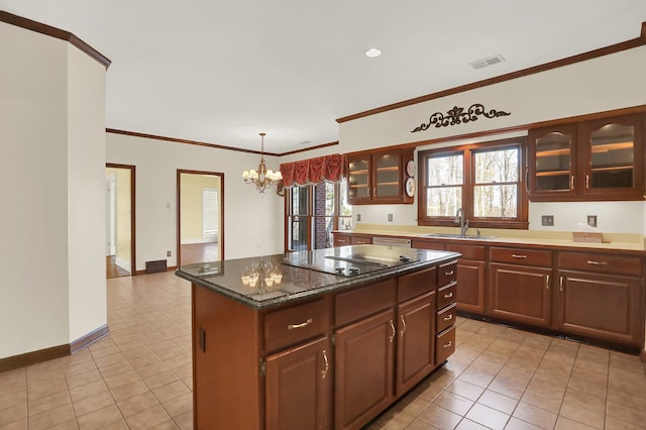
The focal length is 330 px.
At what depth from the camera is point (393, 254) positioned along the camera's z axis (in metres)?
2.52

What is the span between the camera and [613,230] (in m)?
3.28

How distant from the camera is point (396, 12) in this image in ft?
8.05

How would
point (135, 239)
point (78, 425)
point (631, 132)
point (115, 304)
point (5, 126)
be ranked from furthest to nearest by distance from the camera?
point (135, 239) > point (115, 304) > point (631, 132) > point (5, 126) > point (78, 425)

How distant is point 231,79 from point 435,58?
2129mm

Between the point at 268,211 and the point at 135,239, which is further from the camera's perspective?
the point at 268,211

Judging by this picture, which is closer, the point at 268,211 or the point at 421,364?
the point at 421,364

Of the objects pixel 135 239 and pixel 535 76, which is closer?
pixel 535 76

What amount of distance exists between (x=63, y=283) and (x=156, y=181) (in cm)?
387

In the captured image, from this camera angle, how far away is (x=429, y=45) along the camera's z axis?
2.93 m

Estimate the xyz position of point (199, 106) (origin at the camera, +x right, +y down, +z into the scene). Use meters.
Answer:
(-1.71, -1.50, 4.61)

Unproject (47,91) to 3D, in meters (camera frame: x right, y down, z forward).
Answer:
(-2.26, -1.01, 2.74)

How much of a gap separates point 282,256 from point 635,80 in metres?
3.40

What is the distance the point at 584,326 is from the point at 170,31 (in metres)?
4.43

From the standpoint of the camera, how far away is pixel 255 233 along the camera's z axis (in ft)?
25.9

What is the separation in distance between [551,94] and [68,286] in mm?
4850

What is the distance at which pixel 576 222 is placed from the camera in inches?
137

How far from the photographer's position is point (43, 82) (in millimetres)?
2725

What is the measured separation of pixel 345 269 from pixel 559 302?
2502mm

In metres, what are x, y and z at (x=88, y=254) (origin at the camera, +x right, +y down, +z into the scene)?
(-2.17, 0.37, 3.08)

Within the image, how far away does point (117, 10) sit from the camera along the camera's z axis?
2434mm

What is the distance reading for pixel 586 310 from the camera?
9.96ft

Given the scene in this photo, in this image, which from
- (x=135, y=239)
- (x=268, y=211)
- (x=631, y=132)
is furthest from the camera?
(x=268, y=211)
